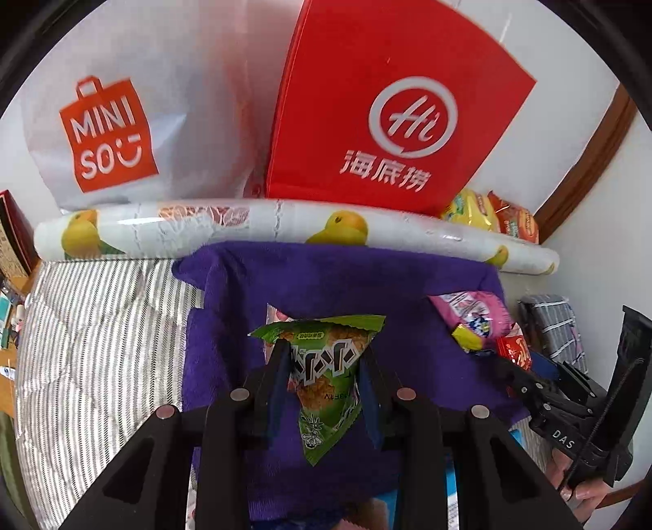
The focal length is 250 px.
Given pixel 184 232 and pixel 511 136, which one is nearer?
pixel 184 232

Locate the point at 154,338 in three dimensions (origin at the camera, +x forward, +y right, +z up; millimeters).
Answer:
(173, -141, -46)

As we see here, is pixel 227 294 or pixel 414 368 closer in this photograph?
pixel 227 294

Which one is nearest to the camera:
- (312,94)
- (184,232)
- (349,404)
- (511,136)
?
(349,404)

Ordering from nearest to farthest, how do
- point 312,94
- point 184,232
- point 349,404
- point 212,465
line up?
point 212,465 < point 349,404 < point 312,94 < point 184,232

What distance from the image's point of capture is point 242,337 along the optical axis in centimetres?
18.6

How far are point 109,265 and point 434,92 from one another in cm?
34.3

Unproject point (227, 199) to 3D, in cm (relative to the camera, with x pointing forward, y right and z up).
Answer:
(18.7, -7.7, 6.8)

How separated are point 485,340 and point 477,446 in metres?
0.20

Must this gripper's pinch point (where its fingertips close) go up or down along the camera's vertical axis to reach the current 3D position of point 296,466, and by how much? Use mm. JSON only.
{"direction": "down", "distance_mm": 100}

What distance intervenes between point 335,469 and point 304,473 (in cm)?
2.4

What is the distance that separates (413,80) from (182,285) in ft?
0.87

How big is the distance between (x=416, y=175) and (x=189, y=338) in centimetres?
25.3

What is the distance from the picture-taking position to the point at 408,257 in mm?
251

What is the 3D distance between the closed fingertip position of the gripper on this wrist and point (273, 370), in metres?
0.05

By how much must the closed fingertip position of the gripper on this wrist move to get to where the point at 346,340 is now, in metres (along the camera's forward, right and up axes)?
(-0.023, 0.011, 0.010)

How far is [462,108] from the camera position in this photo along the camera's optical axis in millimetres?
157

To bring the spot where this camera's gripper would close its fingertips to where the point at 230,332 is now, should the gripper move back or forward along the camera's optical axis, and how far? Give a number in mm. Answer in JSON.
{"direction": "forward", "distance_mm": 40}

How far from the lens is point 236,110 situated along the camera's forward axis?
0.537 feet

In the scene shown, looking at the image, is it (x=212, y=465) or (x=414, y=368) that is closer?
(x=212, y=465)

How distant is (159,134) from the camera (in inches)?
5.00

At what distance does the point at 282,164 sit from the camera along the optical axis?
211 millimetres

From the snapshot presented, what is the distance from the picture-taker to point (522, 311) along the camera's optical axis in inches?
12.39

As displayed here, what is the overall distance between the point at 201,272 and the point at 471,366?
0.950 feet

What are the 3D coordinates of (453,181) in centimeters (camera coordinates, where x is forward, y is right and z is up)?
(24.0, 14.9, 11.6)

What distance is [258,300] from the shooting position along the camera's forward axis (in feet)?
0.69

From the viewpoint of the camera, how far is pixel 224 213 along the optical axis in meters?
0.18
